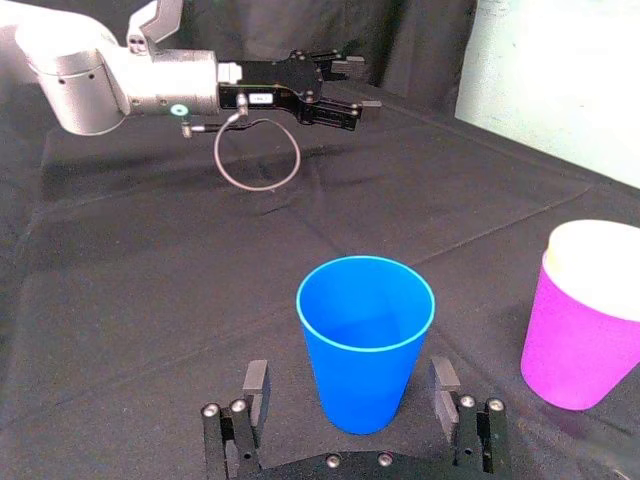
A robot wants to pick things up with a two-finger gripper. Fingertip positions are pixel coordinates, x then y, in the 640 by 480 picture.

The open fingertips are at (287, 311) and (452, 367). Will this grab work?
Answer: Yes

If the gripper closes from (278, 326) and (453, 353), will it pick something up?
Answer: Yes

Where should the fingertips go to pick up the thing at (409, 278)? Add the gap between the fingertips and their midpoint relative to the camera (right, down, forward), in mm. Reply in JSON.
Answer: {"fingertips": [[280, 332], [448, 346]], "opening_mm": 85, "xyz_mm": [19, 47, 199]}

